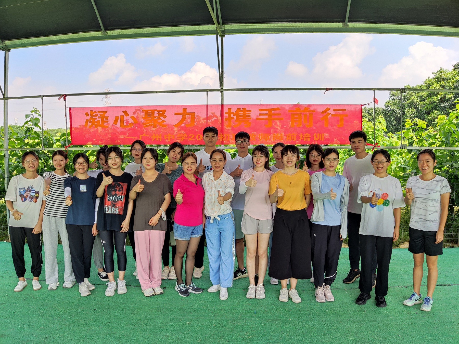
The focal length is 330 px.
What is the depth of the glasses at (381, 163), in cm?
328.7
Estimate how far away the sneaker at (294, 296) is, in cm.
354.5
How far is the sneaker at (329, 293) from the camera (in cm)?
358.2
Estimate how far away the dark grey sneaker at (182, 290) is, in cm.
364.1
